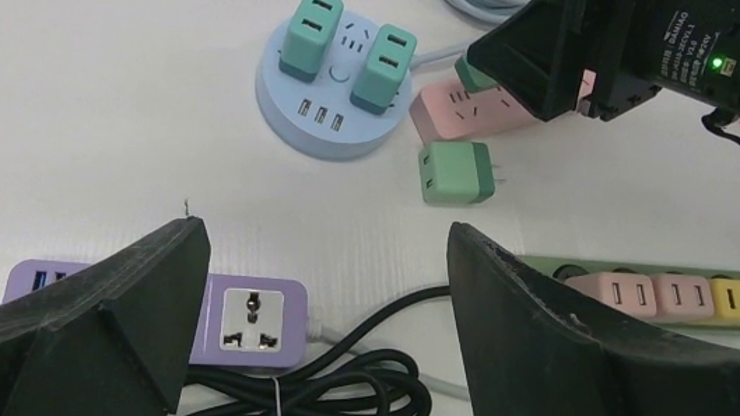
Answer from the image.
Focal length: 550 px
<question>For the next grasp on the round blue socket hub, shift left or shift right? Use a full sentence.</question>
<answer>In this image, the round blue socket hub sits on the gripper's left.</answer>
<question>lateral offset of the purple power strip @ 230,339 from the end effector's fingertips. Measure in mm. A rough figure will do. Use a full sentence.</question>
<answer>Taken left-right from the claw, the purple power strip @ 230,339 is located 58 millimeters left.</answer>
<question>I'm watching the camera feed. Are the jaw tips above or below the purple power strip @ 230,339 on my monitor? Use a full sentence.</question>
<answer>The jaw tips appear above the purple power strip @ 230,339 in the camera image.</answer>
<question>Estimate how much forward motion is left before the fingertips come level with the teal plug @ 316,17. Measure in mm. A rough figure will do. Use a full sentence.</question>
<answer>Projected onto the approach axis, the distance from the fingertips to the teal plug @ 316,17 comes to 201 millimeters.</answer>
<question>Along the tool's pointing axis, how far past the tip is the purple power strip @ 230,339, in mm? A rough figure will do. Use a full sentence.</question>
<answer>The forward offset of the purple power strip @ 230,339 from the gripper's fingertips along the gripper's axis is 34 millimeters.</answer>
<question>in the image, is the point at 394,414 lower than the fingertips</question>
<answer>Yes.</answer>
